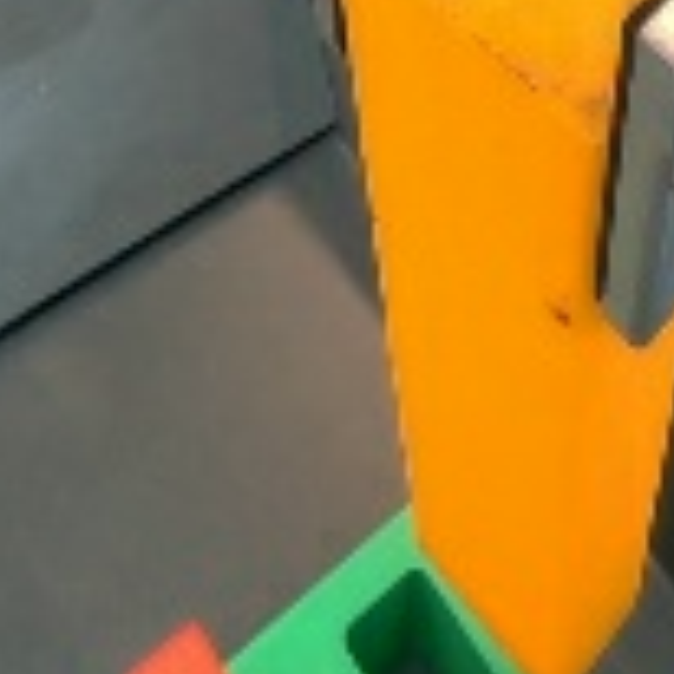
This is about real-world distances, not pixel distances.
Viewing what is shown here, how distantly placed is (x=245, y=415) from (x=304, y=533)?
54 millimetres

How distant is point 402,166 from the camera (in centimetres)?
15.6

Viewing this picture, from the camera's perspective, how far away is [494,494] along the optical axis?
200 millimetres

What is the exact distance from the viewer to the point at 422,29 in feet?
0.429

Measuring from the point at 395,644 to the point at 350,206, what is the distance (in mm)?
192

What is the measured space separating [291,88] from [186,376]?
5.26 inches

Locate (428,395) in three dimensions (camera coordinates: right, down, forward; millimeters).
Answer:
(18, 9, 197)

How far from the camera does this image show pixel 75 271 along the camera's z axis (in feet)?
1.642

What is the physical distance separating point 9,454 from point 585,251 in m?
0.376

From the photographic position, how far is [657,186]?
10.9 centimetres

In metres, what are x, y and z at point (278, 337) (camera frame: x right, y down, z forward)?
(-0.026, 0.000, 0.483)

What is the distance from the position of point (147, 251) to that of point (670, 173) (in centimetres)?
42.6

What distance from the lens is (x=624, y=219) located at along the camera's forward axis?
118 mm

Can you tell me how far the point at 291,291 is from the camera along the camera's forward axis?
496 mm

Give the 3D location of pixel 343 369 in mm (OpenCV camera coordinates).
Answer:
(4, 11, 471)

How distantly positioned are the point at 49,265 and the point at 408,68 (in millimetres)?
385

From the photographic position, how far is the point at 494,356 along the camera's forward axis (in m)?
0.167

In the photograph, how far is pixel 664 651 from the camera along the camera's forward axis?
1.296ft
